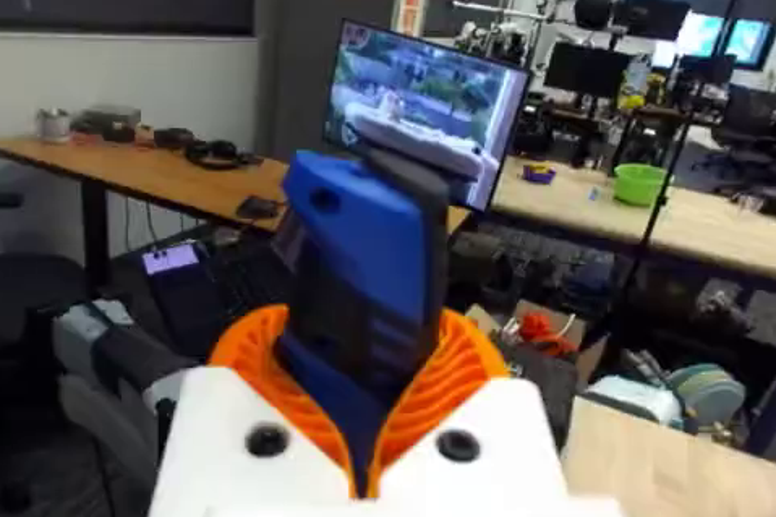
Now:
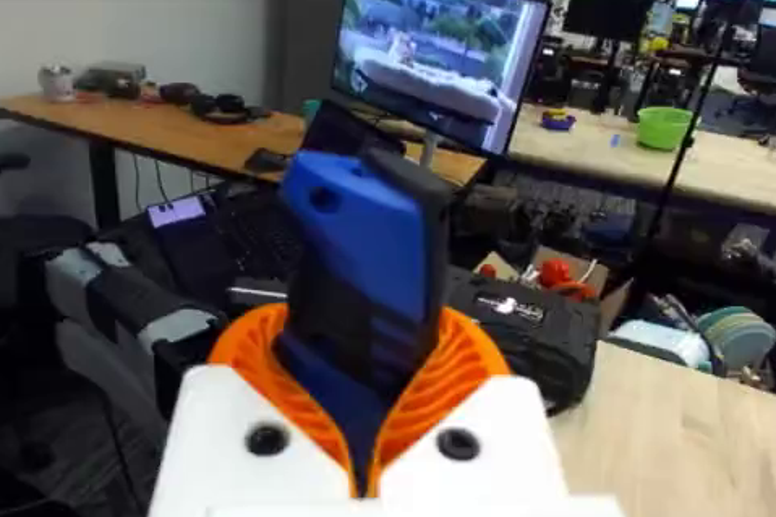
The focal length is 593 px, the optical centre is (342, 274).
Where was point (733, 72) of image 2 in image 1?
[705, 130]
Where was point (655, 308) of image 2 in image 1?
[630, 364]
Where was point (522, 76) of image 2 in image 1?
[505, 134]
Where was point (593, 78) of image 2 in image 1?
[574, 131]
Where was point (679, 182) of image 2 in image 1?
[655, 237]
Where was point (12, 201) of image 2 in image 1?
[2, 240]
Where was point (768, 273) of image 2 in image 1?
[741, 326]
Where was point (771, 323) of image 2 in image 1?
[740, 380]
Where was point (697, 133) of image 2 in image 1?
[671, 191]
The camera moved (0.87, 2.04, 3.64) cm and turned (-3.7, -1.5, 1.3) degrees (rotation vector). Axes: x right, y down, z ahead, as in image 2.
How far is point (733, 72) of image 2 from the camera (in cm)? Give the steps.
Same point in image 1: (705, 130)
Lens distortion: small
Without the rotation = (705, 130) rotated by (3.7, 1.5, -1.3) degrees = (730, 77)
Parallax in y = 77 - 72 = 5 px, too small to triangulate
Estimated depth: about 570.6 cm
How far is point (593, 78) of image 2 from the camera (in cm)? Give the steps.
Same point in image 1: (574, 131)
Lens distortion: small
Without the rotation = (574, 131) rotated by (3.7, 1.5, -1.3) degrees = (593, 82)
Parallax in y = 82 - 78 = 4 px, too small to triangulate
Estimated depth: about 484.9 cm
